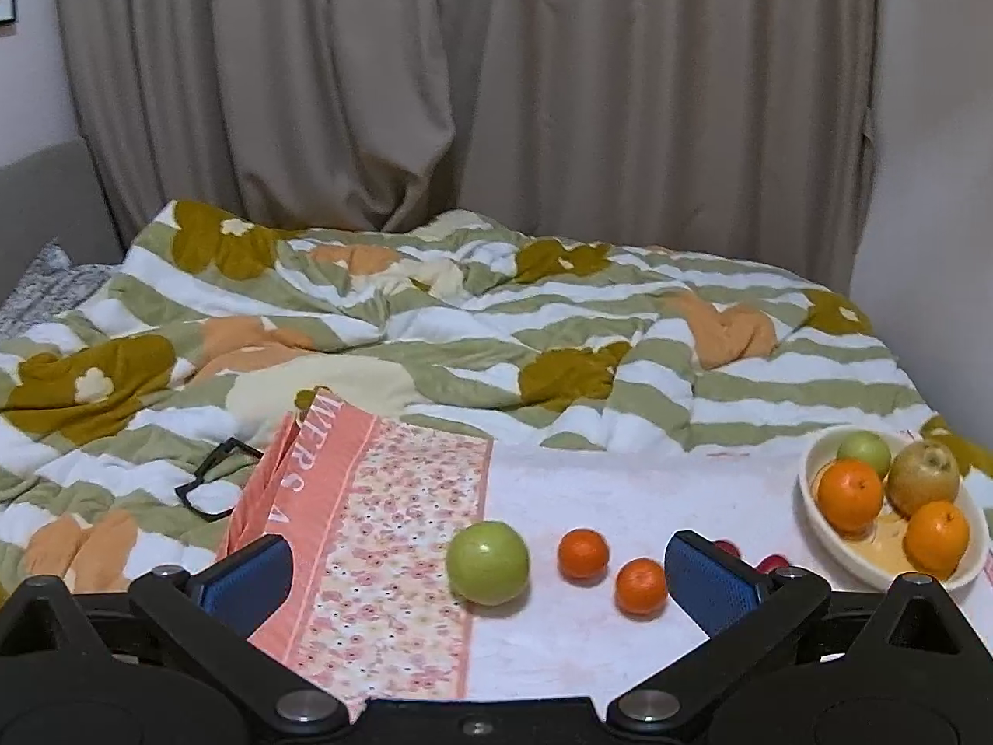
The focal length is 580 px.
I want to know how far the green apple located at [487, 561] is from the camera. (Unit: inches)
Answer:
It's about 13.9 inches away.
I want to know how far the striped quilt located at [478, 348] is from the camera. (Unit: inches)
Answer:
It's about 37.4 inches away.
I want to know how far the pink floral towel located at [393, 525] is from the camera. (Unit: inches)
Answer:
It's about 16.9 inches away.
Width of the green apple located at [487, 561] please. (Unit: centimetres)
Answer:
Somewhere near 5.4 centimetres.
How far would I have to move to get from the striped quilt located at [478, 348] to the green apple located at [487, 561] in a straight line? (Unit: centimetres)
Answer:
Just about 62.7 centimetres.
